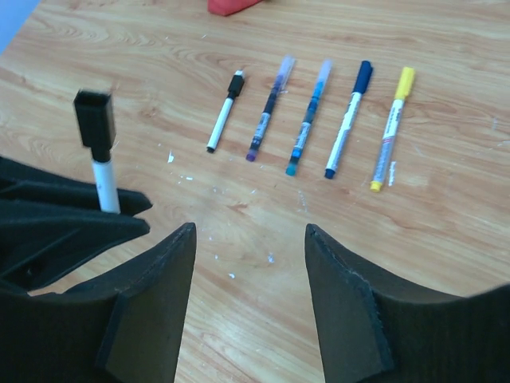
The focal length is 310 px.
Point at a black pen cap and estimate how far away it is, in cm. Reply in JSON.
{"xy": [92, 105], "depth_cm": 12.7}
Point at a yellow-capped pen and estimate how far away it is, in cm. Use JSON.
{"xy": [406, 81], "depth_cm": 31.6}
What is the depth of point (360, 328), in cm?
7.5
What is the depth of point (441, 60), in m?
0.324
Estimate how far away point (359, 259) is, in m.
0.100
